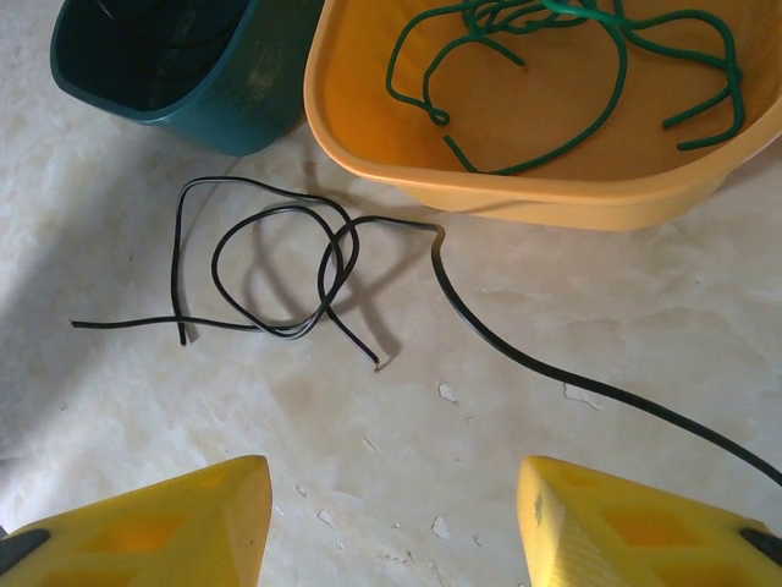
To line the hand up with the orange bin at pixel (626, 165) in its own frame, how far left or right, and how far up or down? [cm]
right by 9.3, up by 3.7
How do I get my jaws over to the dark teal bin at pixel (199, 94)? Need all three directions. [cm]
left by 8.6, up by 6.2, forward by 16.3
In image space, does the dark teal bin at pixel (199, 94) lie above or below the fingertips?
above
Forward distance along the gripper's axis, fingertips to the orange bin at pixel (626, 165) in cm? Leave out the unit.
12.5
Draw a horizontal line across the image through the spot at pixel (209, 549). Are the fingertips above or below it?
above
